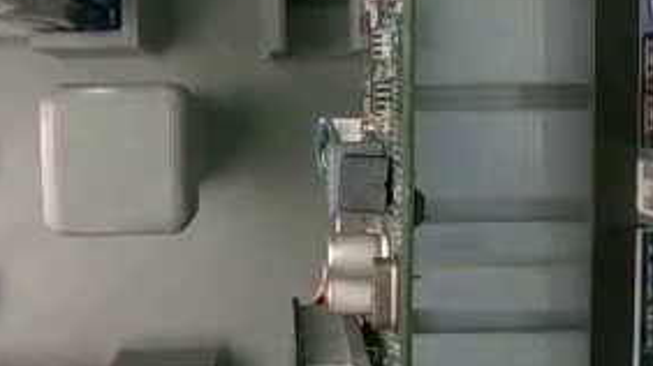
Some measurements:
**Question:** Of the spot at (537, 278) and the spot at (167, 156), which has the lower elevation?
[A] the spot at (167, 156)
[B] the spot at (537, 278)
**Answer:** [B] the spot at (537, 278)

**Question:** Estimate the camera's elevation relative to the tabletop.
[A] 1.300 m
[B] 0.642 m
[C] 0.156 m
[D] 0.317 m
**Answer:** [D] 0.317 m

